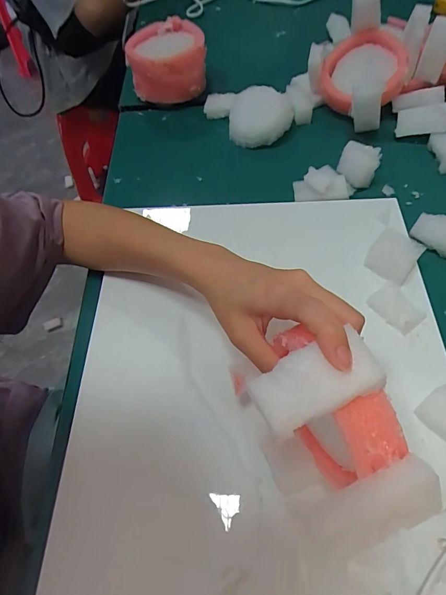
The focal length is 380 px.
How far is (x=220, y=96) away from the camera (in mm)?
506

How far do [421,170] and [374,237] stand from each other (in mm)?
135

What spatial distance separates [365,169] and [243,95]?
0.621ft

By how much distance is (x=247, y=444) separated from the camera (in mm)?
282

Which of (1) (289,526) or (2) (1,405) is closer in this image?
(1) (289,526)

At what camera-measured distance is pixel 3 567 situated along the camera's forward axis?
1.141ft

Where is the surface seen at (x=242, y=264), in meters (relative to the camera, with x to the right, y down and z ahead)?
(0.014, -0.024, 0.270)

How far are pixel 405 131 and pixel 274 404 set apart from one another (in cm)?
41.7

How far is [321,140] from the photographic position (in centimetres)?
44.8

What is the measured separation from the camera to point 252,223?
0.419 meters

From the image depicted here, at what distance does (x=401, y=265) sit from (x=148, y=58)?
393mm

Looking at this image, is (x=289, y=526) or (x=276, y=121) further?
(x=276, y=121)

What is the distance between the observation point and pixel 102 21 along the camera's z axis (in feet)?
2.209

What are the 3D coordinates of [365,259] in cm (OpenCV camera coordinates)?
(13.4, -3.6, 35.6)

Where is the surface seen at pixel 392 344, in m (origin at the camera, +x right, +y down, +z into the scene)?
(0.142, 0.039, 0.316)

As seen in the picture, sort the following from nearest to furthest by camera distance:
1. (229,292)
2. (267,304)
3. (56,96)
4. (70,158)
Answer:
1. (267,304)
2. (229,292)
3. (56,96)
4. (70,158)

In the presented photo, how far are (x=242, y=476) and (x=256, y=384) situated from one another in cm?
12.9

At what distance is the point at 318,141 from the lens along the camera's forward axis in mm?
448

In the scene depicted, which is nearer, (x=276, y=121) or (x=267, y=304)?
(x=267, y=304)

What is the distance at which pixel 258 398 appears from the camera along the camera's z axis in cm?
17.3

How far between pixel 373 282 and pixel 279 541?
0.222 m

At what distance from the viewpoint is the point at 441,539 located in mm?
240

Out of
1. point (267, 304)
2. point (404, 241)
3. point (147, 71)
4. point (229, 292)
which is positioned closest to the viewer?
point (267, 304)
